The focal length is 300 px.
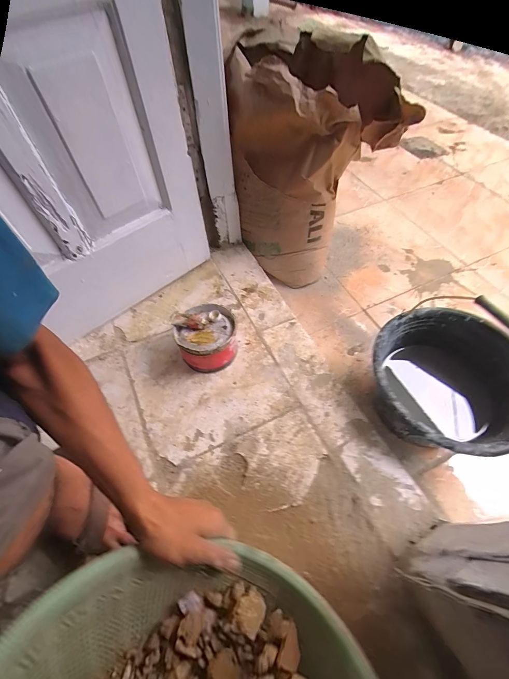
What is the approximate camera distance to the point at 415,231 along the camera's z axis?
1.026m

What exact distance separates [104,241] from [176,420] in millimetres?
388

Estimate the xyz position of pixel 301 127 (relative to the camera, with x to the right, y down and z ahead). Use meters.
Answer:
(0.100, -0.448, 0.644)

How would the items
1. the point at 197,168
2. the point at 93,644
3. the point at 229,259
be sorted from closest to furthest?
the point at 93,644
the point at 197,168
the point at 229,259

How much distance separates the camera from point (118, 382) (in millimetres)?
655

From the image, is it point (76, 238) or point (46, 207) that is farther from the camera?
point (76, 238)

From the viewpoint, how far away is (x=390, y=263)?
0.969 meters

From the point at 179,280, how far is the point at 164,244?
4.32 inches

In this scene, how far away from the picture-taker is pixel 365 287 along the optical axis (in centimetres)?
92.0

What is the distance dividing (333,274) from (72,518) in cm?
84.7

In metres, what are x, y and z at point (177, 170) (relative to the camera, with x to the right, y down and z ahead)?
(-0.160, -0.350, 0.629)

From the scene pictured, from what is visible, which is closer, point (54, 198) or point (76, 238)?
point (54, 198)

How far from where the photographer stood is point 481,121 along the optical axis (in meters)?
1.459

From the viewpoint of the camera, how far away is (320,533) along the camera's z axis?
51.1cm

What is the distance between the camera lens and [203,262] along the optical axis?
83.6 centimetres

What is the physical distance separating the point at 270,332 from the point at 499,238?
0.880 meters

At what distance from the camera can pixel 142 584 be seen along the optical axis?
369mm

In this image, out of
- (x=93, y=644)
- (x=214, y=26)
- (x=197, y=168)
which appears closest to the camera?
(x=93, y=644)

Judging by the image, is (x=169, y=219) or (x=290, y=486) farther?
(x=169, y=219)

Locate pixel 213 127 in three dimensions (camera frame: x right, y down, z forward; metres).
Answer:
(-0.085, -0.443, 0.637)

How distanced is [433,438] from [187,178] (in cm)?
69.8

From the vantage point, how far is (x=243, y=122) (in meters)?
0.683

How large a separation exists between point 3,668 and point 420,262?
3.708ft
